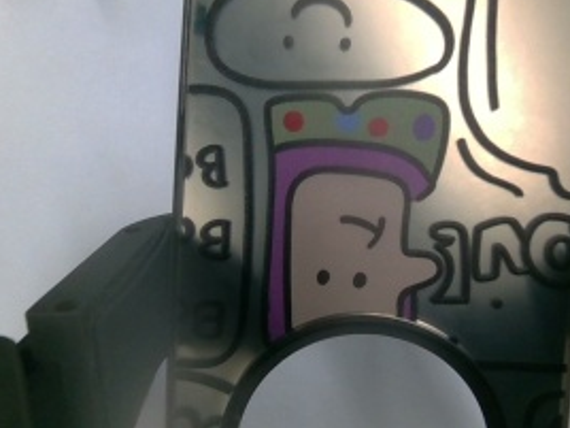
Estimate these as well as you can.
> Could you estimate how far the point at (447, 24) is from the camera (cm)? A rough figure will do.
7 centimetres
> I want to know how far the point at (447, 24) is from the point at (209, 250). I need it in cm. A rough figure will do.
5 centimetres
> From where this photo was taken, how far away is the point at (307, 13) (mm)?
75 millimetres
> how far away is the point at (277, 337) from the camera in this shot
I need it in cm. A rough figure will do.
8 centimetres
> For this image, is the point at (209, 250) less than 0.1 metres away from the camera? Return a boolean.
true
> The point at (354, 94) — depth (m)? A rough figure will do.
0.07 metres
